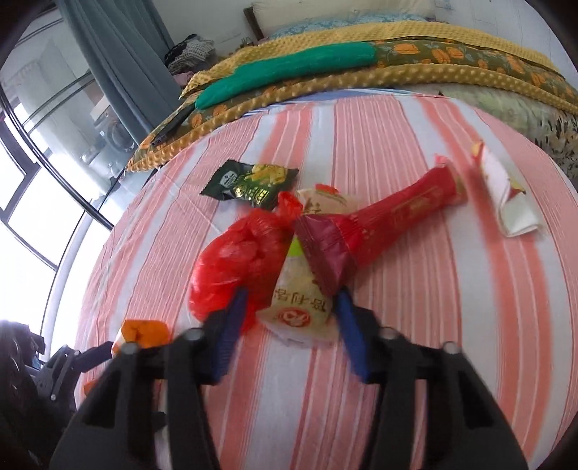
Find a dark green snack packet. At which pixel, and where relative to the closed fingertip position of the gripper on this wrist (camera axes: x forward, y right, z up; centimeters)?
[249,181], offset (5.3, -3.4, 8.5)

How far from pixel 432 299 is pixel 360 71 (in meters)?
0.36

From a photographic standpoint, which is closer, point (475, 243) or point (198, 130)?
point (475, 243)

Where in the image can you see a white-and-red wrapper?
(506, 195)

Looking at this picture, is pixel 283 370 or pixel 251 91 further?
pixel 251 91

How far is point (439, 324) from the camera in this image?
0.309ft

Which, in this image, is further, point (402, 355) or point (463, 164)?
point (463, 164)

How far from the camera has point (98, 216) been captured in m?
1.05

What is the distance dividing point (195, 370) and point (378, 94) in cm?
35.1

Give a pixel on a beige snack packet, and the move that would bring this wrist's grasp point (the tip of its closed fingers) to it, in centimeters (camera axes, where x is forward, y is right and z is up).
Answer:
[300, 307], offset (-2.4, 0.4, 0.2)

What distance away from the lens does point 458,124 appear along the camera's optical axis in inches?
6.62

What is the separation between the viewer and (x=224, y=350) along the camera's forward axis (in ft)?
0.25

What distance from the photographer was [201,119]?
0.35m

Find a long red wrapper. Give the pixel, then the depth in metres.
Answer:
(397, 217), 0.108 metres

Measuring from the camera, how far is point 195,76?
57.1cm

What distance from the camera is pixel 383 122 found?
202 mm

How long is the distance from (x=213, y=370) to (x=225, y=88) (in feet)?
1.35

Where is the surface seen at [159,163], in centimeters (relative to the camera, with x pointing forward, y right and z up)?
(42.4, -29.6, 17.0)

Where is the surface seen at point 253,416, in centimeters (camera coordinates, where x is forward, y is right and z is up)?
(9.7, -2.0, -10.3)

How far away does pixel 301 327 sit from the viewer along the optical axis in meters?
0.10

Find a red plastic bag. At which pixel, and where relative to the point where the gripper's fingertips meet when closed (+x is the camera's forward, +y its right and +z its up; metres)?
(238, 260), offset (-0.010, -0.029, 0.024)

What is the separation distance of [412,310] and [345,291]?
0.04 m
